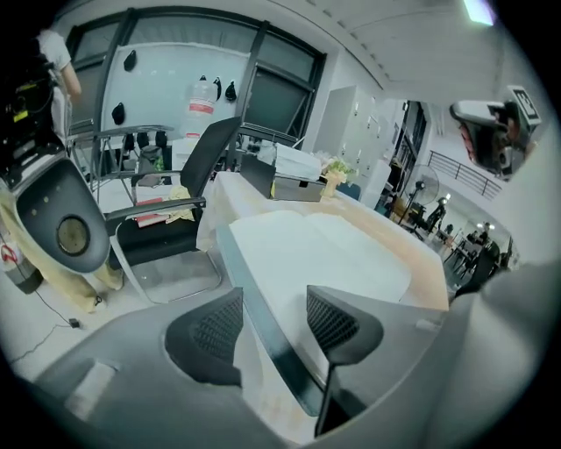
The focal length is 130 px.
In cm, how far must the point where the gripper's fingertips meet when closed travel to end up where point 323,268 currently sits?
5.7

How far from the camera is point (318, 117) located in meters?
1.426

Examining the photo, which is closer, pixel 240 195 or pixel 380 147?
pixel 240 195

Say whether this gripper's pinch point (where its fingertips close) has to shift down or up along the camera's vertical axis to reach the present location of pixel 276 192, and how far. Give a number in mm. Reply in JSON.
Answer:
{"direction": "up", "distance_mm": 127}

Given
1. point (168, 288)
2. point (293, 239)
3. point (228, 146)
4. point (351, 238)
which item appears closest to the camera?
point (293, 239)

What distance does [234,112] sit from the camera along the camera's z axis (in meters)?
1.246

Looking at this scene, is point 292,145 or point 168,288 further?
point 292,145

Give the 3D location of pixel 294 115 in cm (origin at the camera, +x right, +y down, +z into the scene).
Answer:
(24.7, -157.5, 163.0)

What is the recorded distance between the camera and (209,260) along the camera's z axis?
1080 mm

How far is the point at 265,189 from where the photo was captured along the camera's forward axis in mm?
332

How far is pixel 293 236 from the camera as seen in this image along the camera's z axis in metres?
0.183

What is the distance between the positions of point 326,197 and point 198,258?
1.143 metres

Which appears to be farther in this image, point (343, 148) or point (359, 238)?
point (343, 148)

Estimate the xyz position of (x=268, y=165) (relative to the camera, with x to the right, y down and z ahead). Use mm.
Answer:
(-23, -140, 310)

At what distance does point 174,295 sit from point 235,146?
160.2 cm

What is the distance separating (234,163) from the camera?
1707 millimetres

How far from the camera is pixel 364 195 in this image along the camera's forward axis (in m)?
1.849

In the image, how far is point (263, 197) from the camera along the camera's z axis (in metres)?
0.328

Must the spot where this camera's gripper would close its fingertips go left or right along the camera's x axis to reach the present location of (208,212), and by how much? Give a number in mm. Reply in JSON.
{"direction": "left", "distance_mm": 272}

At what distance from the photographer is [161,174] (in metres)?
0.631

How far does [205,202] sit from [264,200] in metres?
0.267

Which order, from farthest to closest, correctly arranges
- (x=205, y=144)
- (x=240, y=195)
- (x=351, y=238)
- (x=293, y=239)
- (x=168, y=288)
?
(x=168, y=288), (x=205, y=144), (x=240, y=195), (x=351, y=238), (x=293, y=239)

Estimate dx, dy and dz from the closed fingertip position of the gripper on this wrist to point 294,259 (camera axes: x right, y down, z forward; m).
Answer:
(0.011, -0.011, 0.038)

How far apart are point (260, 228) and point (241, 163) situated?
392 millimetres

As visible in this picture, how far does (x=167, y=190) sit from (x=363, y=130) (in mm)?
2216

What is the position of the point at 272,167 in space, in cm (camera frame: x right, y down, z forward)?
(-1.4, -13.0, 29.9)

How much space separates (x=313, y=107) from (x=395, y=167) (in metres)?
2.640
